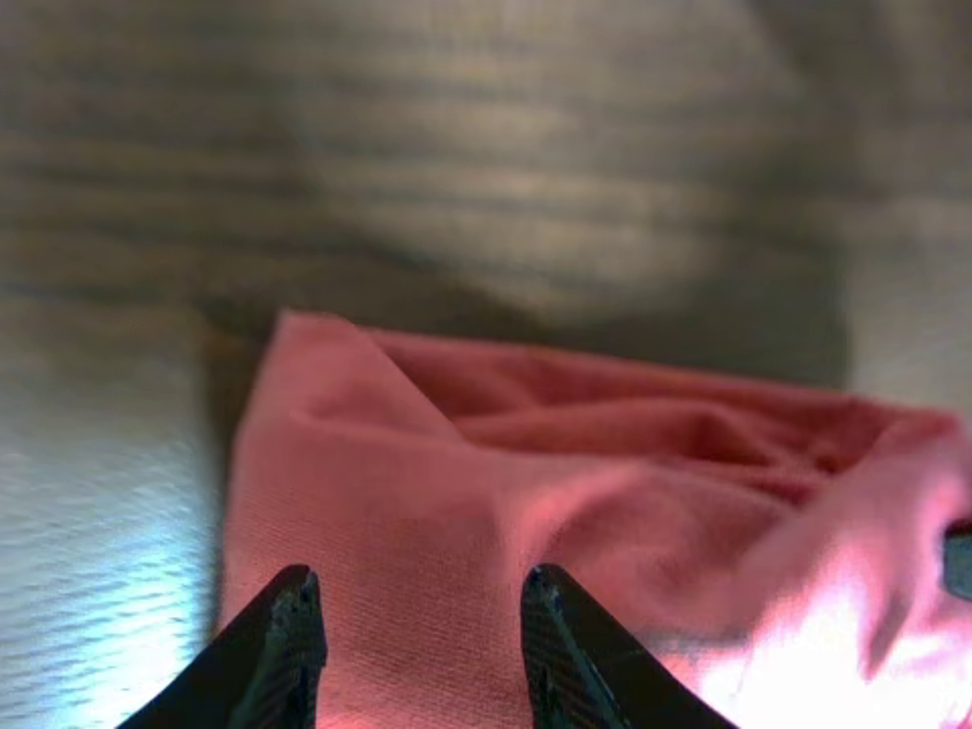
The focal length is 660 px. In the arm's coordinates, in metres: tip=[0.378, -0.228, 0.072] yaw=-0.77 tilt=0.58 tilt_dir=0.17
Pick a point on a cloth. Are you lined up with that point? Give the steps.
Cloth: pixel (740, 503)
Going straight down, the gripper lands at: (335, 522)
Gap right in the picture ≈ 0.099 m
Gap up in the picture ≈ 0.001 m
Picture right, in the arm's axes = (cos(yaw), sin(yaw)) = (cos(-0.77), sin(-0.77)) = (0.718, -0.696)
Picture up, in the arm's axes = (-sin(yaw), cos(yaw)) = (0.696, 0.718)
Move = gap right × picture right + gap up × picture up = 0.099 × (0.718, -0.696) + 0.001 × (0.696, 0.718) = (0.072, -0.068) m
Target = tip + move = (0.378, -0.228) + (0.072, -0.068) = (0.450, -0.296) m
Distance to move = √(0.072² + (-0.068)²) = 0.099 m
Lined up (within 0.02 m)? 0.099 ≥ 0.02, so no
